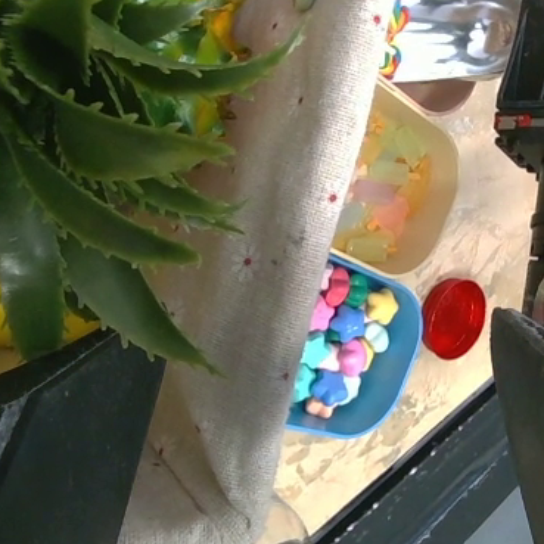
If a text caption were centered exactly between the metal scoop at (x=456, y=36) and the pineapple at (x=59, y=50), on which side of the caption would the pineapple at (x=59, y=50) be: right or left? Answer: left
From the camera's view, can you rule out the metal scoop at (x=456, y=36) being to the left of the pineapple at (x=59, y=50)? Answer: yes
